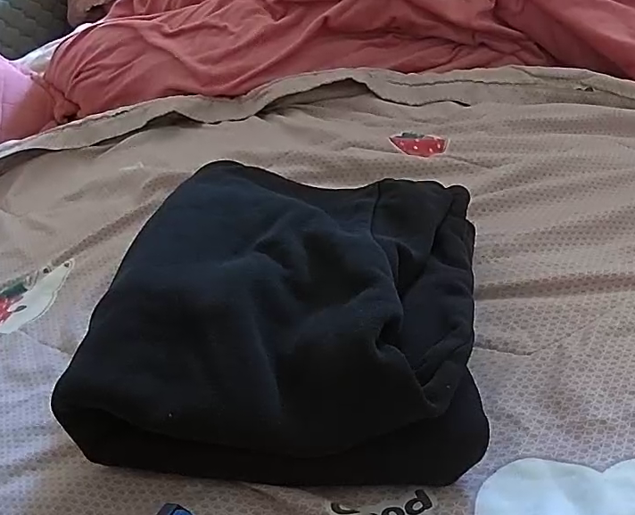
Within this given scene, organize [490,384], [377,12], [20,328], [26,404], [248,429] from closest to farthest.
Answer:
[248,429]
[490,384]
[26,404]
[20,328]
[377,12]

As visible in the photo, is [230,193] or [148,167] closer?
[230,193]

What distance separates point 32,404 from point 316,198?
226mm

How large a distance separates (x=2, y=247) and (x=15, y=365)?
213 millimetres

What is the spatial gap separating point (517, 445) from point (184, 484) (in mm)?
156

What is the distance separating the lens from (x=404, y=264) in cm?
26.8

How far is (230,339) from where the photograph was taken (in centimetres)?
23.5

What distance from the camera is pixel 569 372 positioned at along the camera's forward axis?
10.18 inches

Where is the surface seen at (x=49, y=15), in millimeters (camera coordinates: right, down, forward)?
(-667, -609, 1129)

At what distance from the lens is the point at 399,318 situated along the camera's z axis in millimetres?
217

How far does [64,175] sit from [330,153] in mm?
331

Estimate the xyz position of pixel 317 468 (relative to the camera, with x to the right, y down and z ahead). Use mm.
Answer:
(-2, 87, 215)

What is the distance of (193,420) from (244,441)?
23 millimetres

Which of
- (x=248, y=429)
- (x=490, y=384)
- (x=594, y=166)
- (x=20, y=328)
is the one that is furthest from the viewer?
(x=594, y=166)

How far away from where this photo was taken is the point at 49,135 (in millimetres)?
628

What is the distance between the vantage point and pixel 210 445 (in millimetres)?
223

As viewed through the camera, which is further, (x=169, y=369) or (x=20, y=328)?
(x=20, y=328)

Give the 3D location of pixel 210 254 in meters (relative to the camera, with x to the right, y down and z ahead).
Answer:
(-0.057, -0.003, 0.289)

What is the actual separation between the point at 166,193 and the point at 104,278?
0.396ft

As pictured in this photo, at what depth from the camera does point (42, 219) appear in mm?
531

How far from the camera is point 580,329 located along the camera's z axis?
0.28 metres

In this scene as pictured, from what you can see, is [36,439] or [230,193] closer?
[36,439]

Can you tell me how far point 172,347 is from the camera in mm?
234
